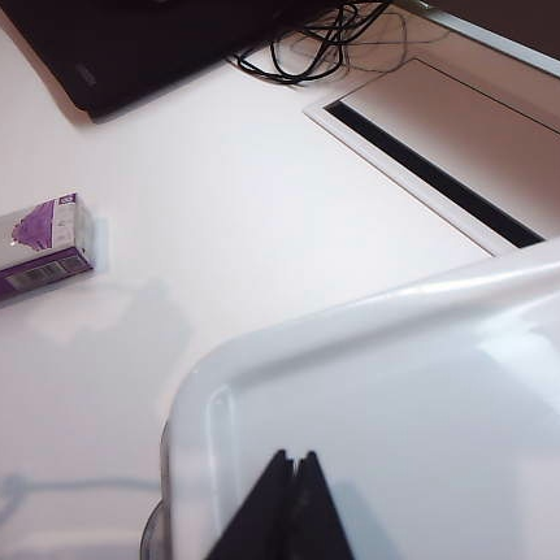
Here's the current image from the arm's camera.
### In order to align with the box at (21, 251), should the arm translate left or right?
left

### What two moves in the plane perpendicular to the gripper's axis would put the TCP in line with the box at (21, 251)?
19.3 cm left and 10.6 cm down

